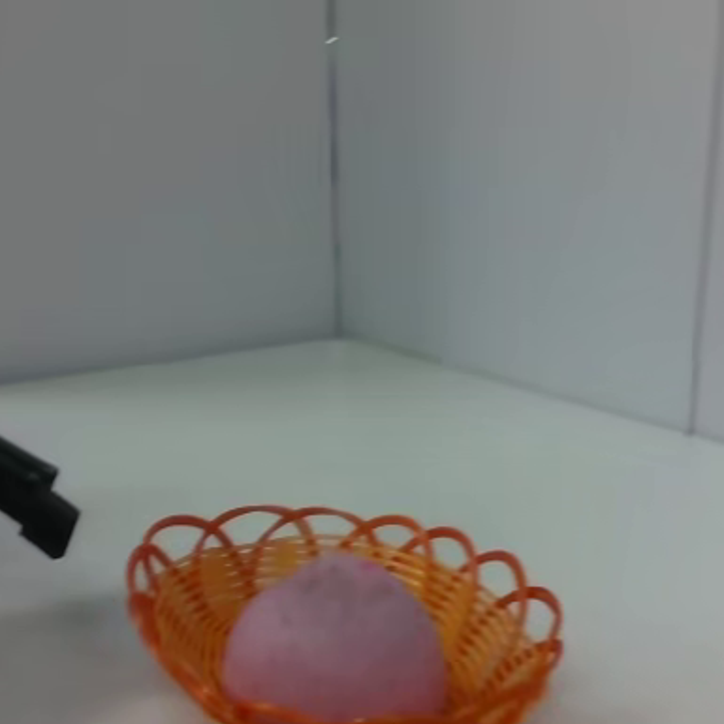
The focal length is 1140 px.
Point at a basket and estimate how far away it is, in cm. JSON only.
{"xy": [187, 600], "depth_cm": 41.1}
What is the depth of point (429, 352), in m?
0.906
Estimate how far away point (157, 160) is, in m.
0.901
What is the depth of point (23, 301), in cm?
87.5
